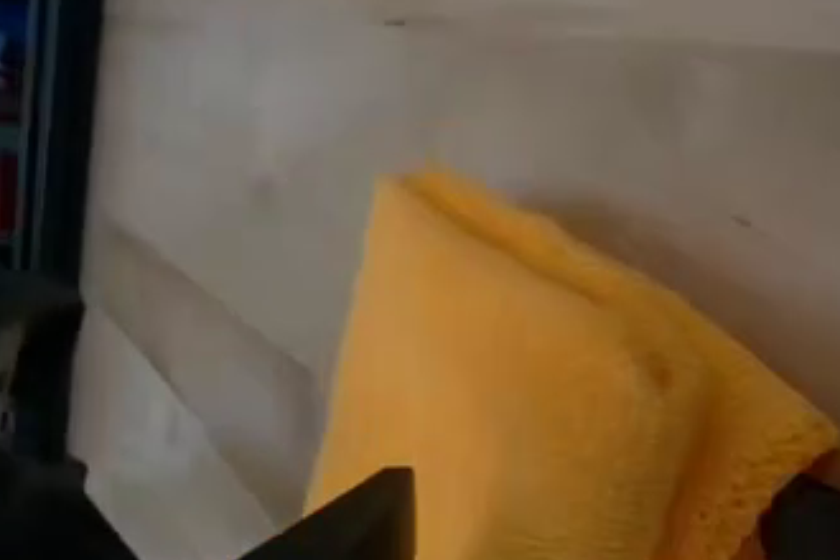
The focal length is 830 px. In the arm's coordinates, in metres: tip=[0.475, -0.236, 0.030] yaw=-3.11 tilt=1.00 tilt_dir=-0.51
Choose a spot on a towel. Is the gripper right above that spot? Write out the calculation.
Towel: pixel (540, 515)
Spot straight below the gripper: (613, 511)
Offset right in the image: about -0.013 m
Offset up in the image: about -0.001 m
Image right, in the arm's axes = (cos(yaw), sin(yaw)) = (cos(-3.11), sin(-3.11)) = (-1.000, -0.032)
Image up, in the arm's axes = (-sin(yaw), cos(yaw)) = (0.032, -1.000)
Move = offset right * image right + offset up * image up = -0.013 * (-1.000, -0.032) + (-0.001) * (0.032, -1.000) = (0.013, 0.001) m
Target = tip + move = (0.475, -0.236) + (0.013, 0.001) = (0.488, -0.235) m
Distance to move = sqrt(0.013^2 + 0.001^2) = 0.013 m
Lined up (within 0.02 m)? 0.013 < 0.02, so yes
